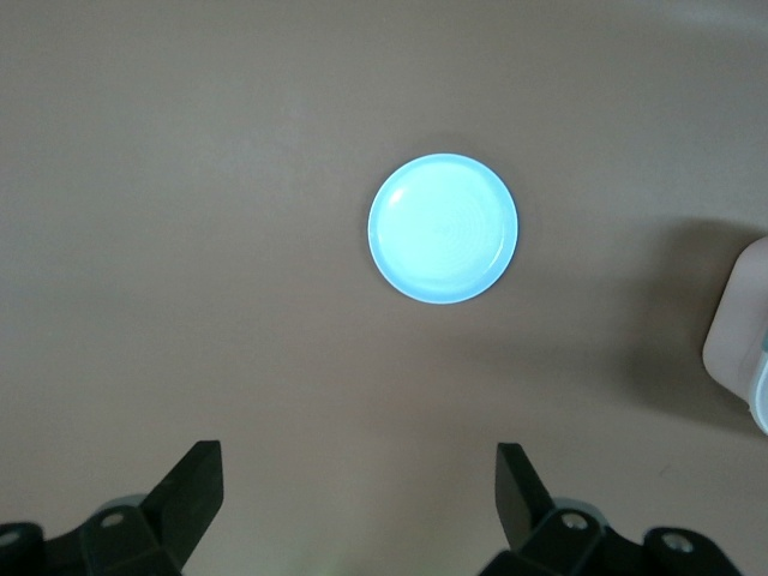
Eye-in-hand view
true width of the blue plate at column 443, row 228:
18.8 cm
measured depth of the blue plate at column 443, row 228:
59.2 cm
